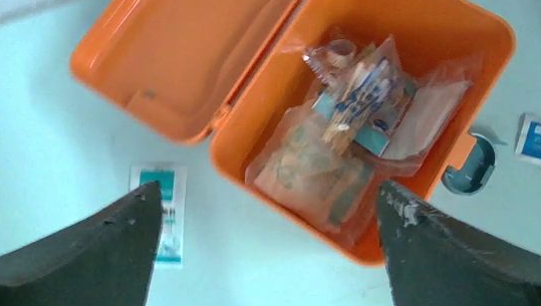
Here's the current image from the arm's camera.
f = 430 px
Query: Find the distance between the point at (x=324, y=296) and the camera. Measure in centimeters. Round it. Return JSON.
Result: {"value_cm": 42}
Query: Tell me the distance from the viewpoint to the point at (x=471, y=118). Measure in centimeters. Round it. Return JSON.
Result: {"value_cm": 31}
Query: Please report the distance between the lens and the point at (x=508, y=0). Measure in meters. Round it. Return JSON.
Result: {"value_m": 0.46}
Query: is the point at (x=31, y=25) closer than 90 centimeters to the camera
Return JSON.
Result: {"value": true}
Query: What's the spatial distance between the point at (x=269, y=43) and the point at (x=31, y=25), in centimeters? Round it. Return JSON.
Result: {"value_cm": 32}
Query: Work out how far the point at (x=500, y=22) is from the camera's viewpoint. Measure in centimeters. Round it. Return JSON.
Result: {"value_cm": 32}
